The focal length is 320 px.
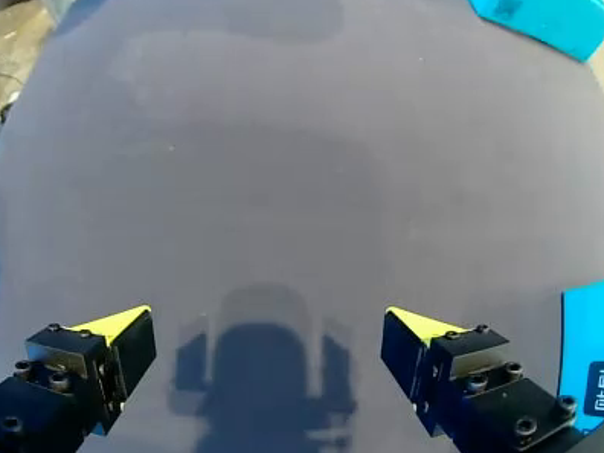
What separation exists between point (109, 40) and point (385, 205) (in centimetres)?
36.8

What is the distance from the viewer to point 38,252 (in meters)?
0.218

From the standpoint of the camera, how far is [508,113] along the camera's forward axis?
31.3cm

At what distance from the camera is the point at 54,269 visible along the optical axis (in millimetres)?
217

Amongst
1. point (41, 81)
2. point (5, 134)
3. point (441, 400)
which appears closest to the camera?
point (441, 400)

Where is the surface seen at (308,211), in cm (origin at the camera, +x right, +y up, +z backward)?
(0.6, 1.2, -25.6)

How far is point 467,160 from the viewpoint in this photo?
285mm

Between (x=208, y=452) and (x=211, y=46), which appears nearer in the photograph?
(x=208, y=452)

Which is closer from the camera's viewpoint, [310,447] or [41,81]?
[310,447]

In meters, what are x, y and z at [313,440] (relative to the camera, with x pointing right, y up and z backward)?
(0.013, -0.165, -0.207)

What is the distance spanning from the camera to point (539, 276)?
10.24 inches

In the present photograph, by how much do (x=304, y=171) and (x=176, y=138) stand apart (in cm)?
11.8

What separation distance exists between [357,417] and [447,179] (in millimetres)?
219

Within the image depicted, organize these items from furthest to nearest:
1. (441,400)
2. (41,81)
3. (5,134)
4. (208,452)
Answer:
(41,81)
(5,134)
(208,452)
(441,400)

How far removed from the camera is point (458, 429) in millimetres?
58

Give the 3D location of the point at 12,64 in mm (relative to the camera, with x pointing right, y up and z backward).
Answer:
(-1709, 930, -1133)

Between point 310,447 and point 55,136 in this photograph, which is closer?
point 310,447

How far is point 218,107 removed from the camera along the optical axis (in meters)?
0.274

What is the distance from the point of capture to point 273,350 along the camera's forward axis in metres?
0.224

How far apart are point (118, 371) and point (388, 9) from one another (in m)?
0.453

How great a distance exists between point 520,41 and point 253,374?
0.581 m

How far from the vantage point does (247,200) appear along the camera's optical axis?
9.97 inches

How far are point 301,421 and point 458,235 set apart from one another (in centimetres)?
20.1
